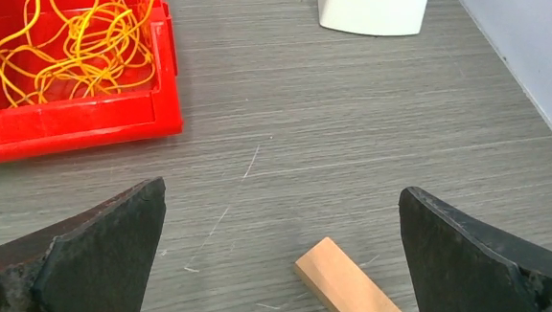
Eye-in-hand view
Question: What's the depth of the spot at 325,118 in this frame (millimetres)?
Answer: About 308mm

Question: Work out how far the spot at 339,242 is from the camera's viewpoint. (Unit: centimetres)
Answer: About 25.0cm

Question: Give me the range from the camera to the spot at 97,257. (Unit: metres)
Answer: About 0.101m

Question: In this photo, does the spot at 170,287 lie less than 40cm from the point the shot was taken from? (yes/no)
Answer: Yes

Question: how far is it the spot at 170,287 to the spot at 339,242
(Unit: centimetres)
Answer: About 10.0cm

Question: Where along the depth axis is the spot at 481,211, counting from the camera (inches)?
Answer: About 10.6in

